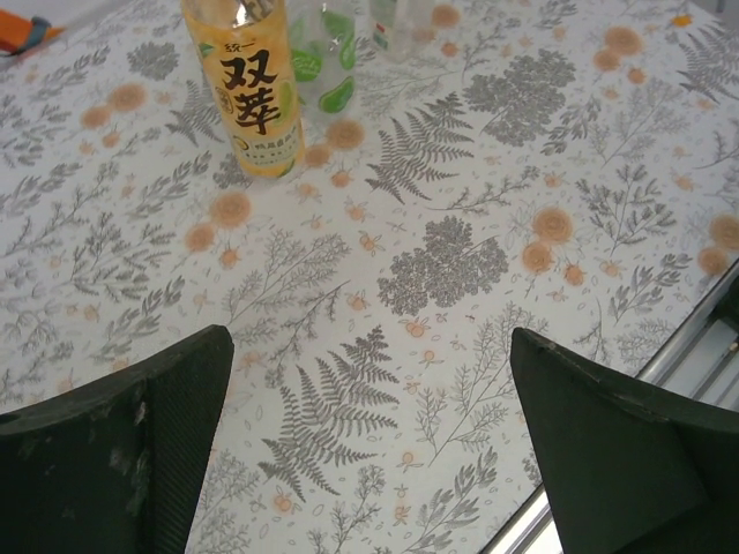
The z-distance from the camera to the table at x=462, y=266 is 17.3 inches.
The z-distance from the camera to the green-tinted bottle at x=323, y=52 is 16.1 inches.
The z-distance from the camera to the spot at x=612, y=504 is 3.5 inches.
The z-distance from the camera to the spot at x=372, y=151 is 19.1 inches.
The z-distance from the camera to the spot at x=341, y=130 is 19.5 inches.
The z-distance from the camera to the spot at x=97, y=152 is 18.9 inches.
As far as I can tell, the spot at x=320, y=187 is 18.4 inches from the camera.
